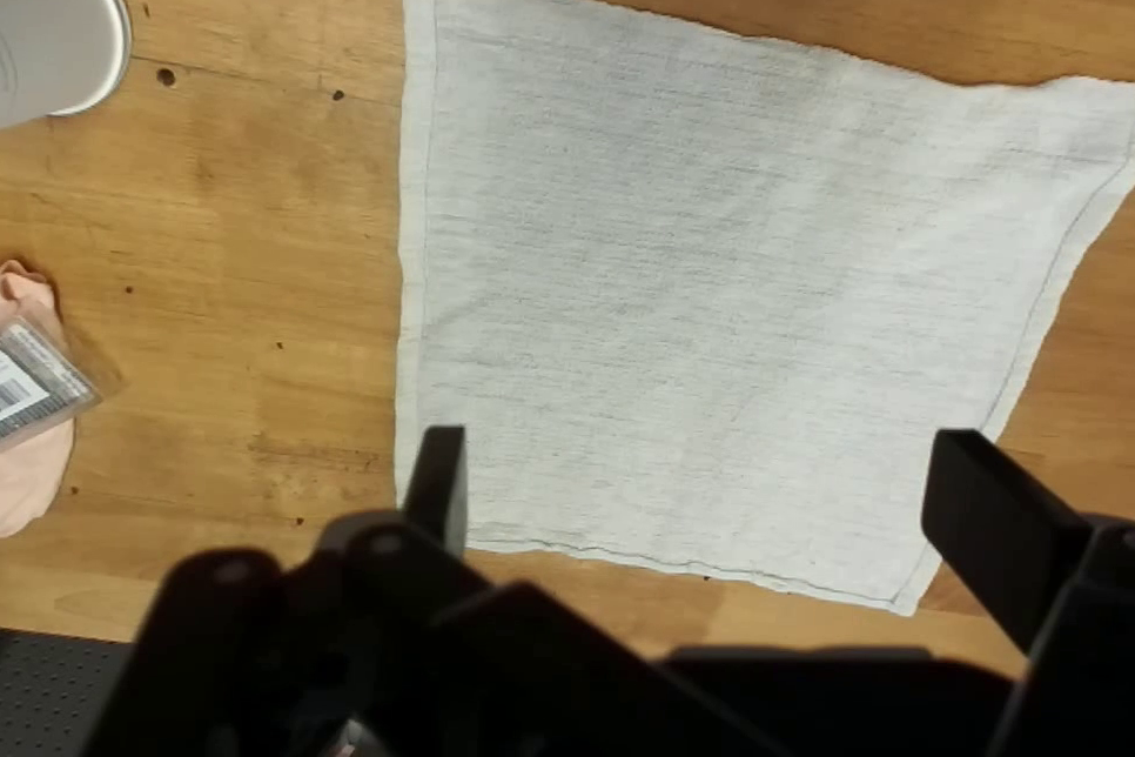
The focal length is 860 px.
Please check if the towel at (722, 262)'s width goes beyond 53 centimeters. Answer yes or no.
No.
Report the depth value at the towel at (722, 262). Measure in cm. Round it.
52 centimeters.
